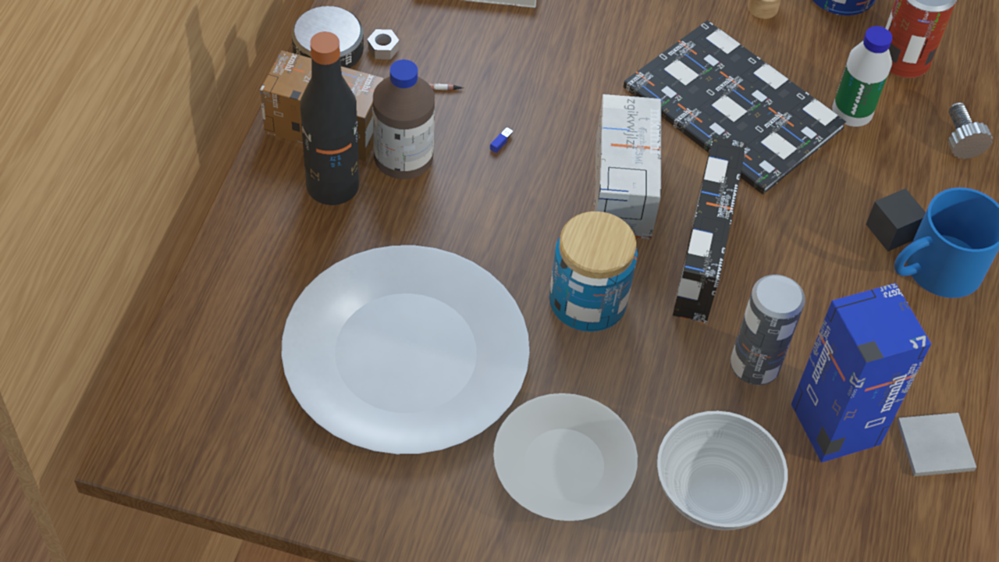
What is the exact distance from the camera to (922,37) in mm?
1881

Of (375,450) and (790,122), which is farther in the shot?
(790,122)

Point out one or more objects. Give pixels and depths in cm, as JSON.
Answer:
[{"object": "plate", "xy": [405, 349], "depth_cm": 167.9}, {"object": "box", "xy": [709, 230], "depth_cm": 168.7}]

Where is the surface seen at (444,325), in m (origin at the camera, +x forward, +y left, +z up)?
(1.699, 0.059, -0.047)

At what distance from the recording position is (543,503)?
1.575 metres

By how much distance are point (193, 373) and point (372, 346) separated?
0.187m

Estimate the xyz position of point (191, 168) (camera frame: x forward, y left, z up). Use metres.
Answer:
(1.801, 0.347, 0.126)

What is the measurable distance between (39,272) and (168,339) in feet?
0.788

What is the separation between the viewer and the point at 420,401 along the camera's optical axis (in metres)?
1.644

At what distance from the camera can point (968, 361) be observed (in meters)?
1.712

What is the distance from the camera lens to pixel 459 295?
1717mm

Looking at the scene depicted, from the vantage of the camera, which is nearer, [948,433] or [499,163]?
[948,433]

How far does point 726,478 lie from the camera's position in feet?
5.286

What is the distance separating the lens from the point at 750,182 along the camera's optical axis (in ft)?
6.011

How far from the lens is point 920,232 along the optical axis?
5.698ft

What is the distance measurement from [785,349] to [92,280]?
2.305 ft

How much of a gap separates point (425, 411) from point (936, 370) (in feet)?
1.793

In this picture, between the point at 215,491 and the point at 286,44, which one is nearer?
the point at 215,491
